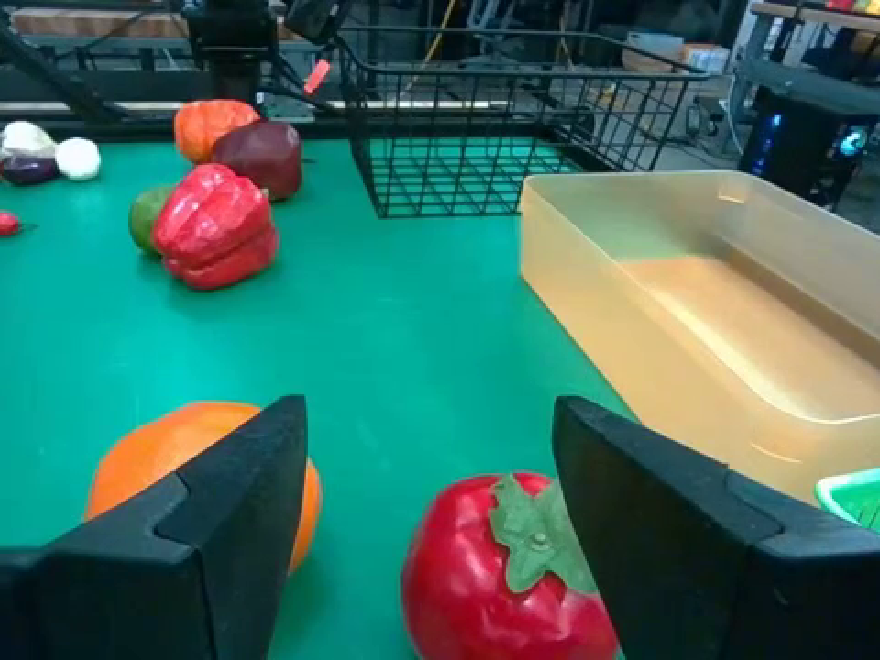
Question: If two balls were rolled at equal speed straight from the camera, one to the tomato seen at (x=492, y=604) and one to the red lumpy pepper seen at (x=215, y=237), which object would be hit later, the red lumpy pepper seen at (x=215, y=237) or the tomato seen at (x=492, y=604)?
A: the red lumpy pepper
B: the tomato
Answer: A

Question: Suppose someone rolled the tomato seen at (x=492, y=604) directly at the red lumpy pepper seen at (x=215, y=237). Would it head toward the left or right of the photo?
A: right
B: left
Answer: B

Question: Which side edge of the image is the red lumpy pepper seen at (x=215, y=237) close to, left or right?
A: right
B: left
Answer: B

